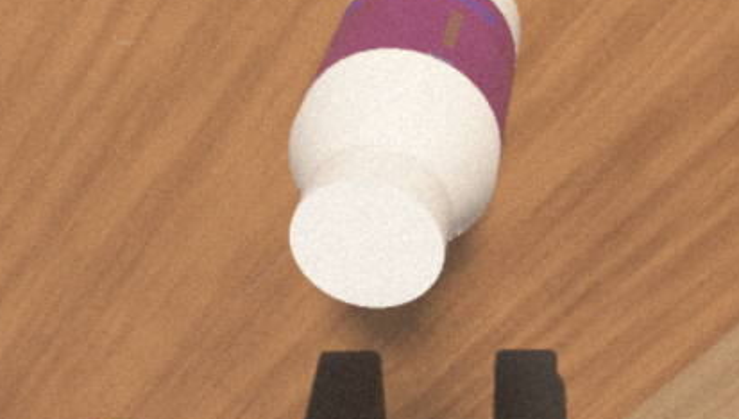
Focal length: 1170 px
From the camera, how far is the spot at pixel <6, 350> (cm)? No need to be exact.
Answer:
The spot at pixel <6, 350> sits about 40cm away.
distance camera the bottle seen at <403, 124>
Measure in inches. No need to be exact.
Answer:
The camera is 9in from the bottle seen at <403, 124>.
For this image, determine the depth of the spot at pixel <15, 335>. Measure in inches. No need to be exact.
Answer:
Depth: 16in.
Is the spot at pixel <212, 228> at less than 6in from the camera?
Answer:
no
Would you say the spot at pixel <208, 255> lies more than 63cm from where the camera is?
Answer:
no
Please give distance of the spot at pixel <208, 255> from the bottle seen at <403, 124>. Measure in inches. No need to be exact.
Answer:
6in or so.
